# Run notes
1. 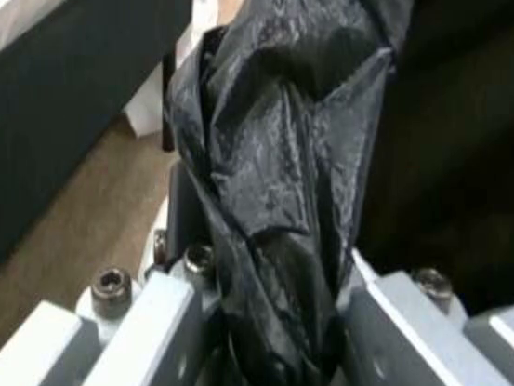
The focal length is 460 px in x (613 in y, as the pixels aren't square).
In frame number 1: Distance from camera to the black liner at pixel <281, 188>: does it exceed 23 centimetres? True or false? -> False
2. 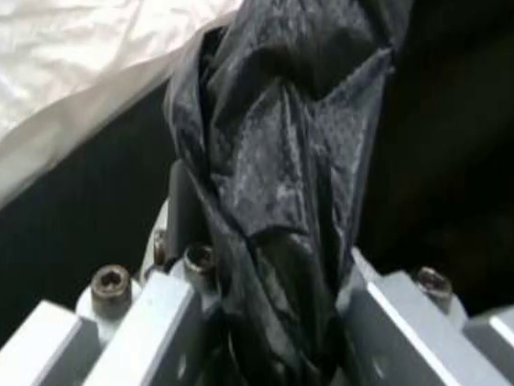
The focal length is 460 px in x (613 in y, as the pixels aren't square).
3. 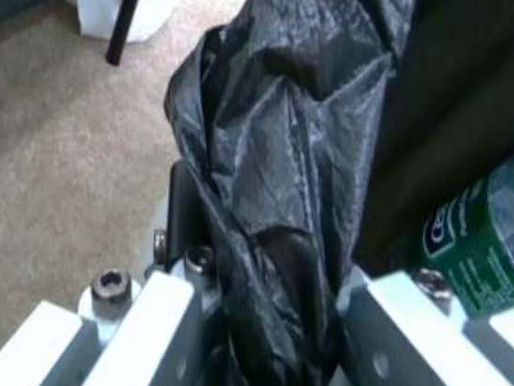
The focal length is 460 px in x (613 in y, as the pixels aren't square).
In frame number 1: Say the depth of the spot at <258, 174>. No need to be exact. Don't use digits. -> Ten centimetres
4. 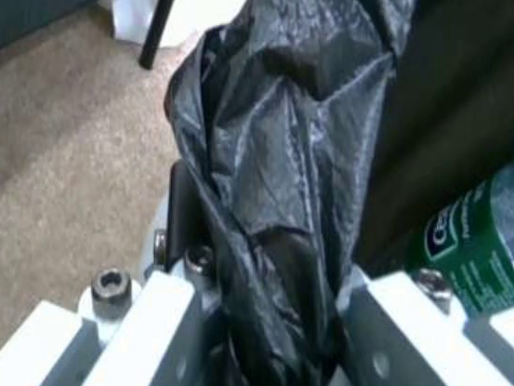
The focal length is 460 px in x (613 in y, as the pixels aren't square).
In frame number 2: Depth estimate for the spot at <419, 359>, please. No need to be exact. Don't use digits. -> Eight centimetres
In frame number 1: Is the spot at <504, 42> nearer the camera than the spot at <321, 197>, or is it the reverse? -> The spot at <321, 197>
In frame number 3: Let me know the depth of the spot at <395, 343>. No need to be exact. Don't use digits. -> Nine centimetres
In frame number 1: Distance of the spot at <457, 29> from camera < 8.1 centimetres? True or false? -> False
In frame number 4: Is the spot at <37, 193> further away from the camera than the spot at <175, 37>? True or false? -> False
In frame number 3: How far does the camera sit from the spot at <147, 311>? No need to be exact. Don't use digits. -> Eight centimetres
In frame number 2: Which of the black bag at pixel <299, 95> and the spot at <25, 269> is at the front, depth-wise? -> The black bag at pixel <299, 95>
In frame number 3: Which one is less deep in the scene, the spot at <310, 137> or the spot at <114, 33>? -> The spot at <310, 137>
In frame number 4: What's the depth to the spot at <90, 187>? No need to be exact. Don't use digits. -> Fifty-eight centimetres
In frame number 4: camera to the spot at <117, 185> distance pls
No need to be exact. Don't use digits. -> Sixty centimetres
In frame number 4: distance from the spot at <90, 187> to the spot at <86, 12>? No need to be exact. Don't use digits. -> Thirty centimetres
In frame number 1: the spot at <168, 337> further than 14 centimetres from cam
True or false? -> False
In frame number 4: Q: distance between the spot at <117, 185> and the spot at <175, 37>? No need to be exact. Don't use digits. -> Twenty-eight centimetres
